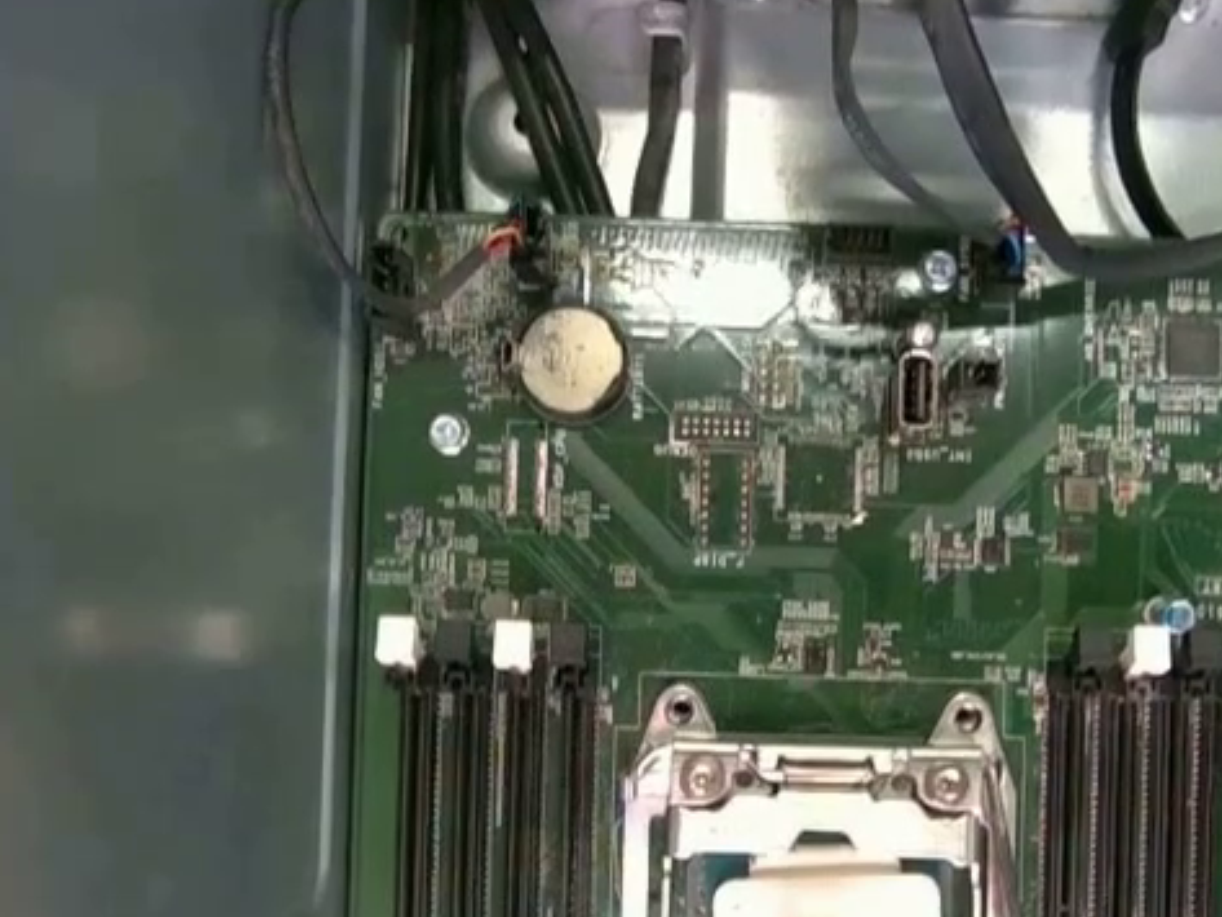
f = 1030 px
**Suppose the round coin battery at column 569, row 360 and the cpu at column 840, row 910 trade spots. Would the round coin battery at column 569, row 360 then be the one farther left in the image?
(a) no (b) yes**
a

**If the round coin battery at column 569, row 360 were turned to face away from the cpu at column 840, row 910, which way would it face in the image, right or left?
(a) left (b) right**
a

